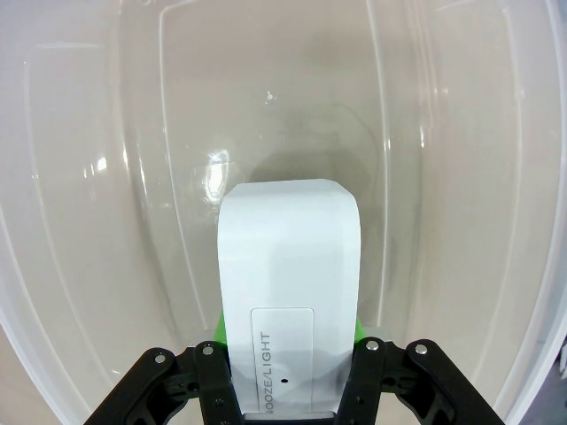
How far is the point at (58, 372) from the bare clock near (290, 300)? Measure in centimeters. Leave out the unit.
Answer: 28.9
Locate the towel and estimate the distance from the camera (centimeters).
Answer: not visible
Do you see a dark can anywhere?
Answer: no
